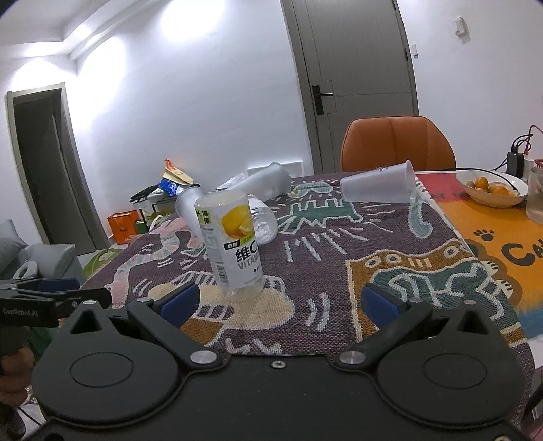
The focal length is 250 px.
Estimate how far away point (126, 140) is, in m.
2.053
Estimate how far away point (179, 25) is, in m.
1.535
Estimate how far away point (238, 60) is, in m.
1.646
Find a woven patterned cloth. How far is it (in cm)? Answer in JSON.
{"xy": [332, 245], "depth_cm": 38.5}
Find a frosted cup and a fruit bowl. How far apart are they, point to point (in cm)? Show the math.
Frosted cup: pixel (385, 184), depth ≈ 45.4 cm
Fruit bowl: pixel (492, 203), depth ≈ 38.5 cm
Difference in the image plane ≈ 24.3 cm
Depth difference = 45.4 - 38.5 = 6.9 cm
Straight-line distance = sqrt(difference in the image plane^2 + depth difference^2) = sqrt(24.3^2 + 6.9^2) = 25.3 cm
